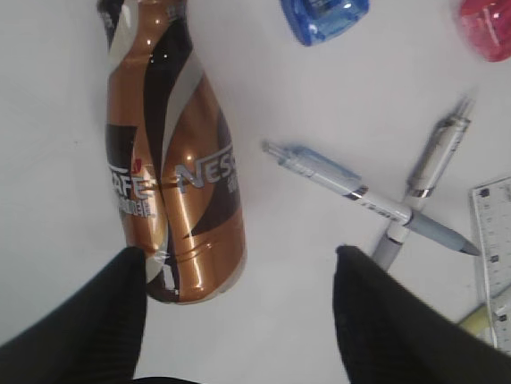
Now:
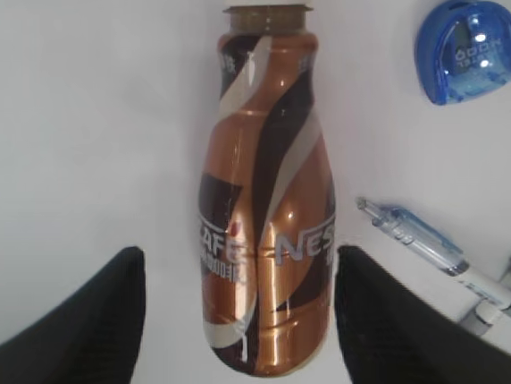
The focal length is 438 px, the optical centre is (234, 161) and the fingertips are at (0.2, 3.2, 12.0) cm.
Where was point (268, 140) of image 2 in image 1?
[152, 81]
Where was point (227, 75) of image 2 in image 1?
[108, 31]
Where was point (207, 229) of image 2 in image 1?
[116, 174]
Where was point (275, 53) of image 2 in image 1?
[144, 4]
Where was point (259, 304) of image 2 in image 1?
[171, 233]
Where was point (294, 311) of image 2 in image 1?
[206, 235]
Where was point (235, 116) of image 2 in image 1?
[122, 66]
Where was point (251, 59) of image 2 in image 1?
[125, 12]
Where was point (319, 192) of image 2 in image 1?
[209, 125]
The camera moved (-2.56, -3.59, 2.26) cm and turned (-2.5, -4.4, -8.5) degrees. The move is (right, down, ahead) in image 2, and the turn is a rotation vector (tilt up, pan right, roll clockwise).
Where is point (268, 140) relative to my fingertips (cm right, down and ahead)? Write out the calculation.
Match in image 1: (152, 81)
Lens distortion: small
Corrected for the turn = (152, 81) rotated by (2.5, 4.4, 8.5) degrees = (200, 53)
Disparity in y = 53 − 140 = -87 px
Pixels from centre = 53 − 161 = -108 px
Depth = (focal length × move down − pixels from centre × move ahead) / disparity = (438 × (-3.59) − (-108) × 2.26) / (-87) = (-1572.42 − (-244.08)) / (-87) = -1328.34 / (-87) = 15.3 cm
Right of the camera = (x − centre x) × depth / focal length = (268 − 234) × 15.3 / 438 = 1.2 cm
Down from the camera = (y − centre y) × depth / focal length = (140 − 161) × 15.3 / 438 = -0.7 cm
From the fingertips = (right, down, depth) − fingertips = (1.2, -0.7, 15.3) − (0.2, 3.2, 12.0) = (1.0, -3.9, 3.3) cm
Between the fingers? no
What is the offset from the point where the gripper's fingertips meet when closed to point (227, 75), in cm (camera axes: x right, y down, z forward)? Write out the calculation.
Match in image 1: (108, 31)
Lens distortion: small
Corrected for the turn = (108, 31) rotated by (2.5, 4.4, 8.5) degrees = (164, -2)
Disparity in y = -2 − 75 = -77 px
Pixels from centre = -2 − 161 = -163 px
Depth = (focal length × move down − pixels from centre × move ahead) / disparity = (438 × (-3.59) − (-163) × 2.26) / (-77) = (-1572.42 − (-368.38)) / (-77) = -1204.04 / (-77) = 15.6 cm
Right of the camera = (x − centre x) × depth / focal length = (227 − 234) × 15.6 / 438 = -0.2 cm
Down from the camera = (y − centre y) × depth / focal length = (75 − 161) × 15.6 / 438 = -3.1 cm
From the fingertips = (right, down, depth) − fingertips = (-0.2, -3.1, 15.6) − (0.2, 3.2, 12.0) = (-0.4, -6.3, 3.6) cm
Between the fingers? no
